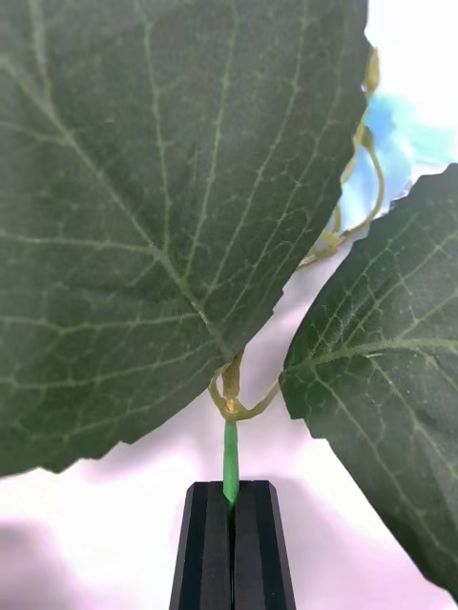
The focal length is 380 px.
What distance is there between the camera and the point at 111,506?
111 mm

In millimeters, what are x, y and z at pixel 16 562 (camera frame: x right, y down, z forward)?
(-61, 75, 108)

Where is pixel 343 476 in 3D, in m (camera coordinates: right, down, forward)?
(0.036, 0.050, 0.110)

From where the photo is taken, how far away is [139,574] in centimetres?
10.7

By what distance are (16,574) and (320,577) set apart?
88 millimetres

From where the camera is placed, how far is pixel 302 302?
0.120 meters

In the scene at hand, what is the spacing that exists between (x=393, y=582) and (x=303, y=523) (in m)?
0.029

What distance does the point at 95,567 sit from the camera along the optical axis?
10.8 cm

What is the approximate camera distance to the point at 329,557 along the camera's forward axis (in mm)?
106

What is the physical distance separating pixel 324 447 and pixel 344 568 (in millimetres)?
33

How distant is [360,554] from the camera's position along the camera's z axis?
0.106 metres

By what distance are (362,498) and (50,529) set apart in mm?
92

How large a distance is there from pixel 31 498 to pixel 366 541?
3.93 inches

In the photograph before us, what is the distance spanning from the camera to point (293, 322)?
0.119m

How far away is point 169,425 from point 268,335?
0.135 feet

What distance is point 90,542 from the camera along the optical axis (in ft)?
0.357

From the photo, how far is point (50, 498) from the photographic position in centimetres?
11.2

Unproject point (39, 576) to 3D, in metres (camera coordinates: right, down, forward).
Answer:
(-0.054, 0.079, 0.108)
